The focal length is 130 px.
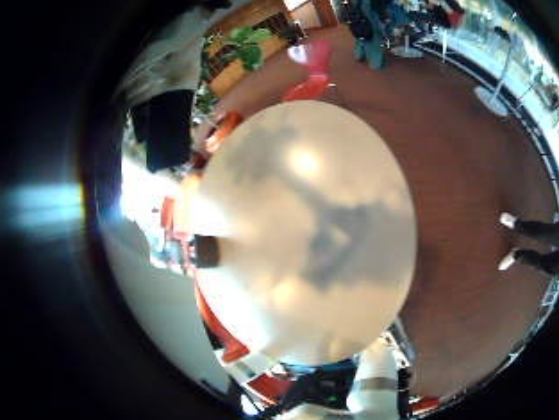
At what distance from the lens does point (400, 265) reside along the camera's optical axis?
15.9 centimetres

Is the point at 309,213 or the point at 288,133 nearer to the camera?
the point at 309,213

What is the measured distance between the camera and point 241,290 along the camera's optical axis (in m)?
0.398

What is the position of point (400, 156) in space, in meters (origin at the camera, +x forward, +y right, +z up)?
(0.711, 0.955, 0.420)

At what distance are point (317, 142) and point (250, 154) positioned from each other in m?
0.255

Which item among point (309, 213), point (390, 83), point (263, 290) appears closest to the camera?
point (309, 213)

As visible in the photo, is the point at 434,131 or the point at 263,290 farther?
the point at 434,131

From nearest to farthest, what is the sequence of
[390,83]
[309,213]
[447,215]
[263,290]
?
1. [309,213]
2. [263,290]
3. [447,215]
4. [390,83]

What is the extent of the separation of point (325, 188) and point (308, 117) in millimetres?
248

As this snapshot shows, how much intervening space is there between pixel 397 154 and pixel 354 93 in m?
1.043

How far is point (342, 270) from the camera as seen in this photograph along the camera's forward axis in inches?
8.92

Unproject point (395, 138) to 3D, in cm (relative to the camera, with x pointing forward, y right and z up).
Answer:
(74.3, 96.8, 61.8)

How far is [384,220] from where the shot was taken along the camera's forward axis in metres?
0.186

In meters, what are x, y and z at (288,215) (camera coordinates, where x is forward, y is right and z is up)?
(0.321, 0.020, -0.013)

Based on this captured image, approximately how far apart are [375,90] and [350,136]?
1.642 metres

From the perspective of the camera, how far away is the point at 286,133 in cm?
38.1

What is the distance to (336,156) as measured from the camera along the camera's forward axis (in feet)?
0.866

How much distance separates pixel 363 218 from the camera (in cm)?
21.2

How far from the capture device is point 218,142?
5.230 feet

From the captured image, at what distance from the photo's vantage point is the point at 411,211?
0.154 metres

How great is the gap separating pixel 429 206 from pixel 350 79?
1.964 metres

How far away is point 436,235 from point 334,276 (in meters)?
0.977

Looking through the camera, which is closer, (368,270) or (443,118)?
(368,270)
